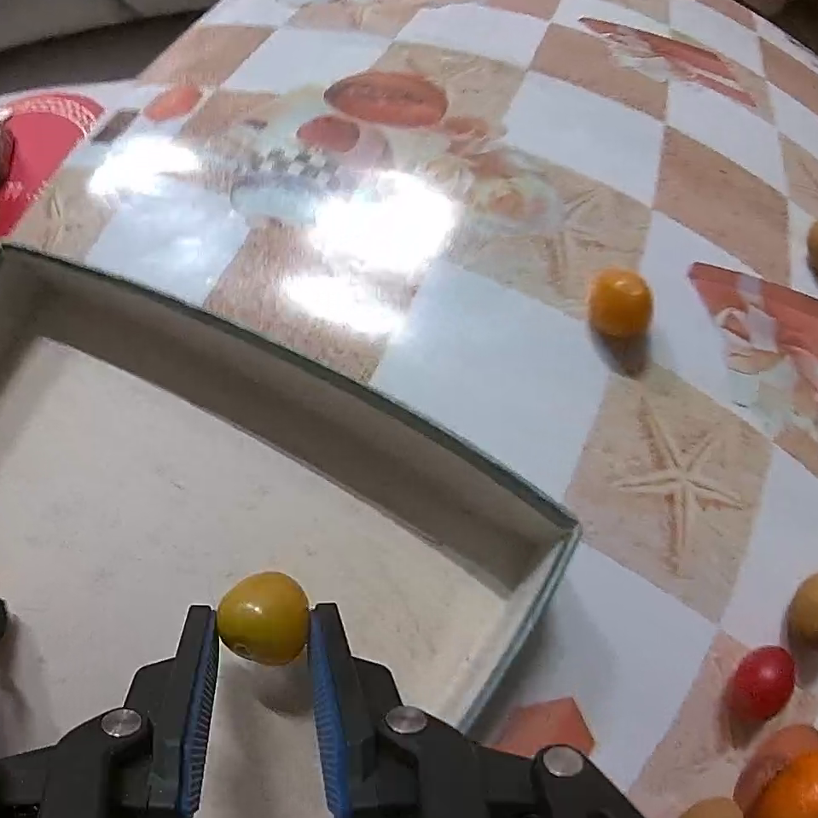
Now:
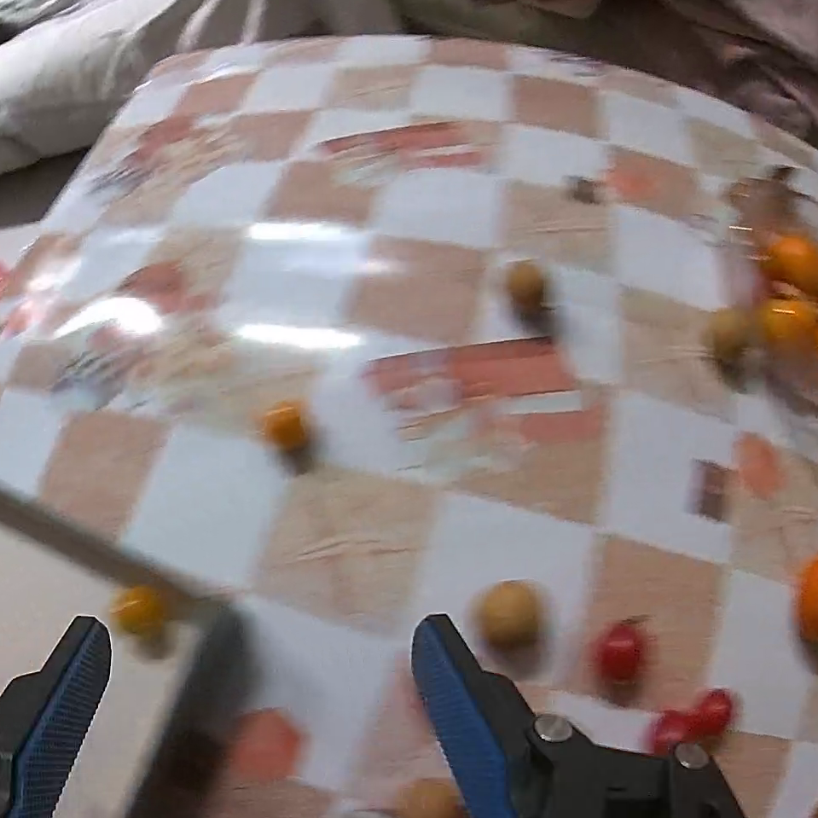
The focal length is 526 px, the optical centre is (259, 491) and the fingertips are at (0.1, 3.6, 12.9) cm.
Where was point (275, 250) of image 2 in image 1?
[556, 103]
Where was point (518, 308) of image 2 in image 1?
[814, 268]
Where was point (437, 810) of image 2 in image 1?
out of view
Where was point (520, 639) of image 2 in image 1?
out of view
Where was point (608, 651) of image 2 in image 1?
out of view
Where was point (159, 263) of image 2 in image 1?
[394, 72]
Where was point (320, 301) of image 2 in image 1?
[625, 175]
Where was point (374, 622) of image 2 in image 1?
[704, 593]
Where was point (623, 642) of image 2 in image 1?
out of view
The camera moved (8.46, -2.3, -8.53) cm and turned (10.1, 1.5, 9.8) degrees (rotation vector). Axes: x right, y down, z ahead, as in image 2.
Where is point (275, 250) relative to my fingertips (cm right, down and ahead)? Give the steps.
In image 1: (556, 103)
Lens distortion: too large to triangulate
Depth ≈ 26.2 cm
Right of the camera ≈ 0.9 cm
Down from the camera ≈ -13.0 cm
Offset = (right, down, depth) − fingertips = (0.9, -13.0, 26.2) − (0.1, 3.6, 12.9) = (0.8, -16.6, 13.3) cm
Is that point where the fingertips would close? no
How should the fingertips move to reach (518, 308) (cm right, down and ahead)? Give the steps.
In image 1: (814, 268)
Lens distortion: too large to triangulate
Depth ≈ 20.5 cm
Right of the camera ≈ 11.6 cm
Down from the camera ≈ -8.2 cm
Offset = (right, down, depth) − fingertips = (11.6, -8.2, 20.5) − (0.1, 3.6, 12.9) = (11.5, -11.8, 7.6) cm
Is that point where the fingertips would close? no
